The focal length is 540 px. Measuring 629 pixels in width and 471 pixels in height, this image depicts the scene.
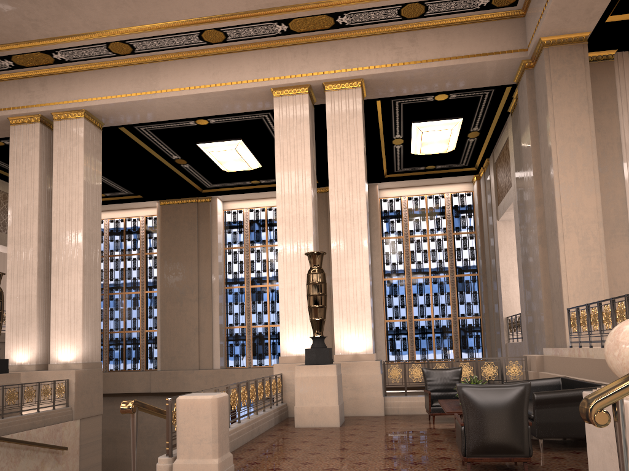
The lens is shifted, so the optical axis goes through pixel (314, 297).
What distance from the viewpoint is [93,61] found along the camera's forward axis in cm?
1106

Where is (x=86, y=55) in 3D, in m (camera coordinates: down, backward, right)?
(-4.86, -10.85, -4.58)

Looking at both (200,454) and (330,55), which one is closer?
(200,454)

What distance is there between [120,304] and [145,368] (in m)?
2.41

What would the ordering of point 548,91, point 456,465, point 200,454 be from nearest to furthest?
point 200,454
point 456,465
point 548,91

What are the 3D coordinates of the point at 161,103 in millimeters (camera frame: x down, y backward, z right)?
(-3996, -11118, -3149)

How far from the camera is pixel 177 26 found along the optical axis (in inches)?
394

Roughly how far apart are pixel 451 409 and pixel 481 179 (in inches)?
457

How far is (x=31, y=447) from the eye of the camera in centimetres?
918

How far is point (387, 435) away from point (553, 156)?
546 cm

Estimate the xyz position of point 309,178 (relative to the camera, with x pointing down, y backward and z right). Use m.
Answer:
(-2.29, -10.40, -0.10)

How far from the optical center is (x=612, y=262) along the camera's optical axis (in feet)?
30.8

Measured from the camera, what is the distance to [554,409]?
582 centimetres

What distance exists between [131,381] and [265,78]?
10983mm

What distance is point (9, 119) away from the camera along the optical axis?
11562mm

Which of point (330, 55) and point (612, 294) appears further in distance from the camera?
point (330, 55)

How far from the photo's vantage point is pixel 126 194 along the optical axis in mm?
17843

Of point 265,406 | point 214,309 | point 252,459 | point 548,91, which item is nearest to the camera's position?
point 252,459

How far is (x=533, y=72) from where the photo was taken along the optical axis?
9.90m

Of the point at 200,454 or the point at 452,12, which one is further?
the point at 452,12

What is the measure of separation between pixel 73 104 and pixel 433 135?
26.6 ft

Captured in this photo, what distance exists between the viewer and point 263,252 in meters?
18.1

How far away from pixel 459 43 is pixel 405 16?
111cm
